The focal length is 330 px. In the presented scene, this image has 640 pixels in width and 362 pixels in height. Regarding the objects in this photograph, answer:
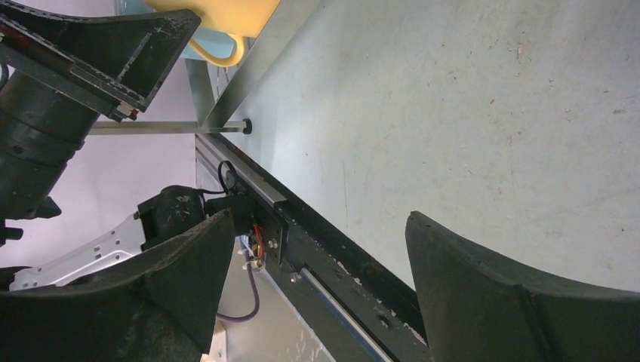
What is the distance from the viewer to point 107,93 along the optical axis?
0.221 metres

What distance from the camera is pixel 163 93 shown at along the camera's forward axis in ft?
2.141

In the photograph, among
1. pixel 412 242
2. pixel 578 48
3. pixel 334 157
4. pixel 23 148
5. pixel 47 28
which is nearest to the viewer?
pixel 412 242

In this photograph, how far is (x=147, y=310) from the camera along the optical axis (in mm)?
75

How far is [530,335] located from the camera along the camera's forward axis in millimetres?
61

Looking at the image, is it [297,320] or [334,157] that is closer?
[334,157]

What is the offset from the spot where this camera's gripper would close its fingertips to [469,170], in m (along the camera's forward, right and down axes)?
(0.067, 0.100, -0.024)

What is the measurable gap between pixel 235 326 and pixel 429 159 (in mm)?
597

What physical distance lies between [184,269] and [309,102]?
285 mm

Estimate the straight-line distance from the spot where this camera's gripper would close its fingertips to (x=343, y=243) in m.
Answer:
0.207

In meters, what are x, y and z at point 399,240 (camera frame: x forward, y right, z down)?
(0.275, 0.065, 0.050)

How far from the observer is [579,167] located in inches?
6.57

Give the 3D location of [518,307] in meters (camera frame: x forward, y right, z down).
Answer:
(0.065, 0.039, 0.025)

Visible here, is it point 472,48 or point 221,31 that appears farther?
point 221,31

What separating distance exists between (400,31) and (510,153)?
12.3 centimetres

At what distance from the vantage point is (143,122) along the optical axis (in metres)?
0.403

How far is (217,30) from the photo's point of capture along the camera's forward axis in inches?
10.35

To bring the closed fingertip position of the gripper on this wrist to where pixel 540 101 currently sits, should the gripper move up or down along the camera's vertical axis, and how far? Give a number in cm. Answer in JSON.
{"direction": "up", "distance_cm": 6.1}

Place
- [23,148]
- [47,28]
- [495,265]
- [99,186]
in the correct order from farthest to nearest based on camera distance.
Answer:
[99,186] → [23,148] → [47,28] → [495,265]

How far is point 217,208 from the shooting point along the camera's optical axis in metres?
0.455

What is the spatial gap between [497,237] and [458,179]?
1.77 inches

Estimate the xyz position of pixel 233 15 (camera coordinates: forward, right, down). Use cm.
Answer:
(25.6, -7.1, -13.1)

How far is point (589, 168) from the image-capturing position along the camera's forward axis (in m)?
0.163

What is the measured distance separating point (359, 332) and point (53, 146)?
31.2cm

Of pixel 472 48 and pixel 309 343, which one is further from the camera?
pixel 309 343

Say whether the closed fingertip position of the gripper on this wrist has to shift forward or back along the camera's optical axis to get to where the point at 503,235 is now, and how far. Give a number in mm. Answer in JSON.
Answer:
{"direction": "forward", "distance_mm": 54}

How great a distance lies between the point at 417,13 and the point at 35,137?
0.285m
